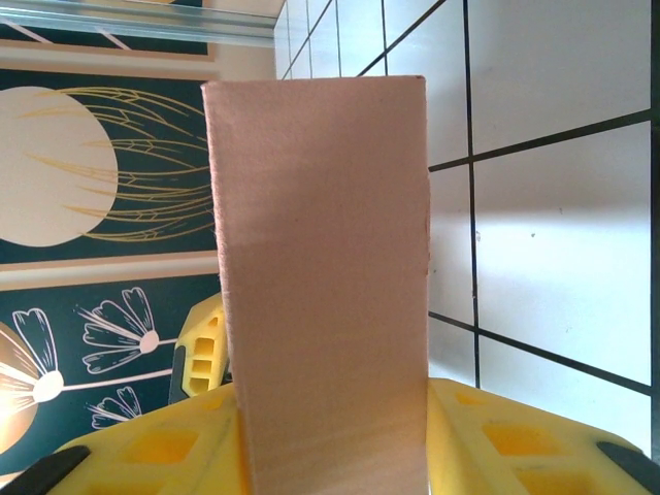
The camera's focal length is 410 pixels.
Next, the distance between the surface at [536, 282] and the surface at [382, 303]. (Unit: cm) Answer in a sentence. The segment joining the surface at [536, 282] and the surface at [382, 303] has a length of 14.6 cm.
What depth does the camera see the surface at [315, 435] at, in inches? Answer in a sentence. The surface at [315, 435] appears at a camera distance of 3.3 in.
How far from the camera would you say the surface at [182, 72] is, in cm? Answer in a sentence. The estimated depth of the surface at [182, 72] from the camera is 71.6 cm.
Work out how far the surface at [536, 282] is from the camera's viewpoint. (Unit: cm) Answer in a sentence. Measured from the camera, the surface at [536, 282] is 19.6 cm away.
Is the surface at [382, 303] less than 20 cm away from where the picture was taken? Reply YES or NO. YES
